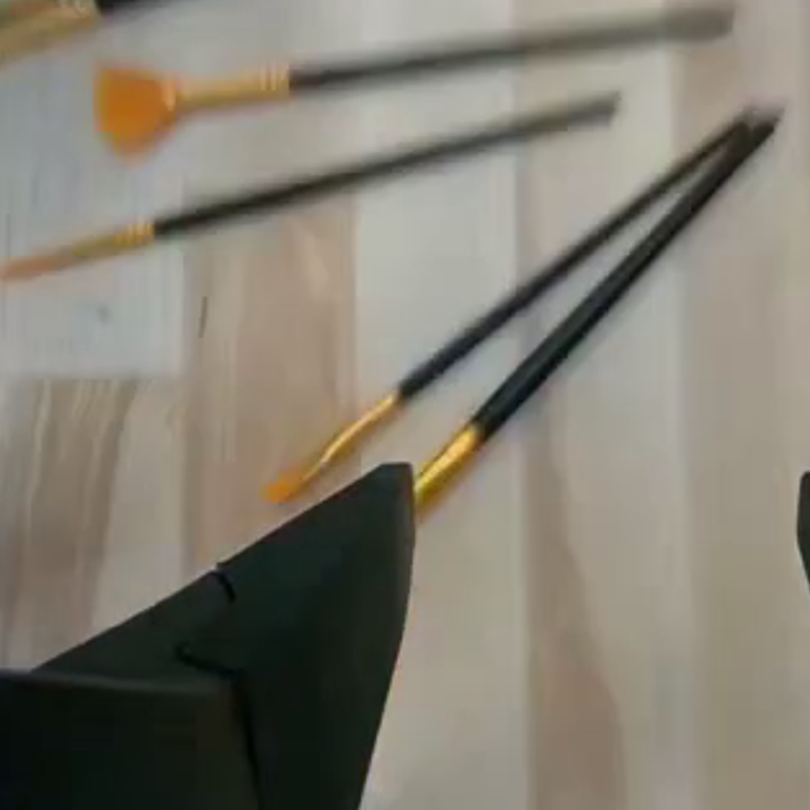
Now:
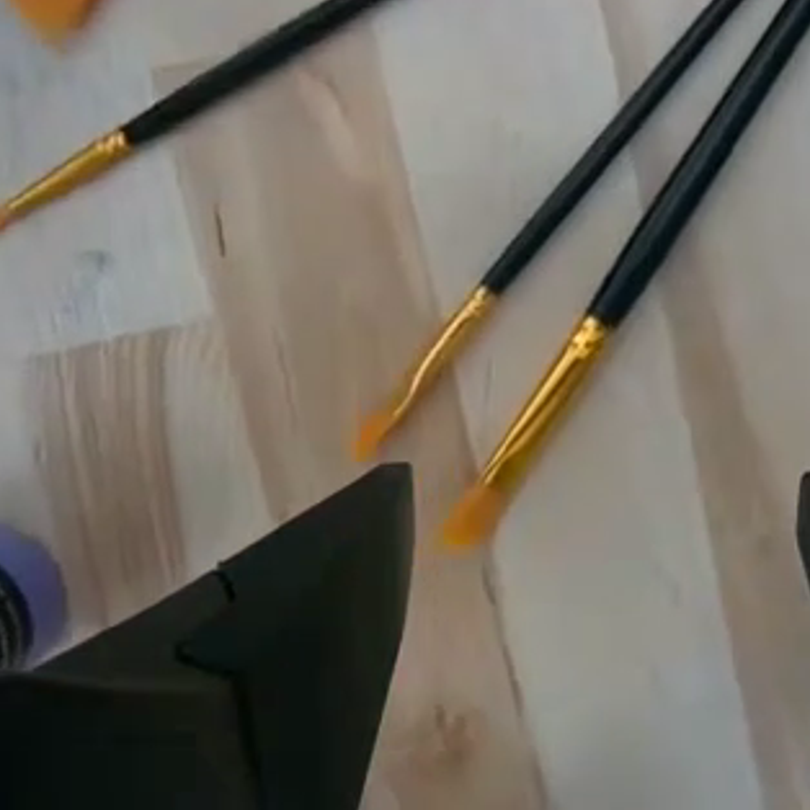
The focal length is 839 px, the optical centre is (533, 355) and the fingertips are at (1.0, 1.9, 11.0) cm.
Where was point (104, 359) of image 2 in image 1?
[80, 391]
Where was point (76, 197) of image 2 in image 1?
[98, 264]
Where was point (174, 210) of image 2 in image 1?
[172, 290]
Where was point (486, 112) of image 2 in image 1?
[420, 271]
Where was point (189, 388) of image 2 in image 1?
[144, 427]
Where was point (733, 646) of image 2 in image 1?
[530, 715]
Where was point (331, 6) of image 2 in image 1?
[326, 176]
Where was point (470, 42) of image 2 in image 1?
[421, 223]
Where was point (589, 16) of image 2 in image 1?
[505, 225]
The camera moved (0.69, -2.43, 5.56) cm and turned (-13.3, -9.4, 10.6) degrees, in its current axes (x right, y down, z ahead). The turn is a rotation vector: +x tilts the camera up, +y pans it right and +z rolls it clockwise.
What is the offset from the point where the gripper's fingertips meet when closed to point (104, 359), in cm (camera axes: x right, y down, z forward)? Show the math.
In image 1: (80, 391)
Lens distortion: small
With the camera's turn undone = (80, 391) rotated by (13.3, 9.4, -10.6) degrees = (238, 265)
Shift in x = 238 − 104 = 134 px
Pixels from centre = 238 − 533 = -295 px
Depth = (focal length × move right − pixels from centre × move ahead) / shift = (839 × 0.69 − (-295) × 5.56) / 134 = (578.91 − (-1640.2)) / 134 = 2219.11 / 134 = 16.6 cm
Right of the camera = (x − centre x) × depth / focal length = (104 − 533) × 16.6 / 839 = -8.5 cm
Down from the camera = (y − centre y) × depth / focal length = (359 − 355) × 16.6 / 839 = 0.1 cm
Offset = (right, down, depth) − fingertips = (-8.5, 0.1, 16.6) − (1.0, 1.9, 11.0) = (-9.5, -1.8, 5.6) cm
Between the fingers? no
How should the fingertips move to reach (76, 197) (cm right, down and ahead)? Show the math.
In image 1: (98, 264)
Lens distortion: small
With the camera's turn undone = (98, 264) rotated by (13.3, 9.4, -10.6) degrees = (220, 142)
Shift in x = 220 − 76 = 144 px
Pixels from centre = 220 − 533 = -313 px
Depth = (focal length × move right − pixels from centre × move ahead) / shift = (839 × 0.69 − (-313) × 5.56) / 144 = (578.91 − (-1740.28)) / 144 = 2319.19 / 144 = 16.1 cm
Right of the camera = (x − centre x) × depth / focal length = (76 − 533) × 16.1 / 839 = -8.8 cm
Down from the camera = (y − centre y) × depth / focal length = (197 − 355) × 16.1 / 839 = -3.0 cm
Offset = (right, down, depth) − fingertips = (-8.8, -3.0, 16.1) − (1.0, 1.9, 11.0) = (-9.8, -4.9, 5.1) cm
Between the fingers? no
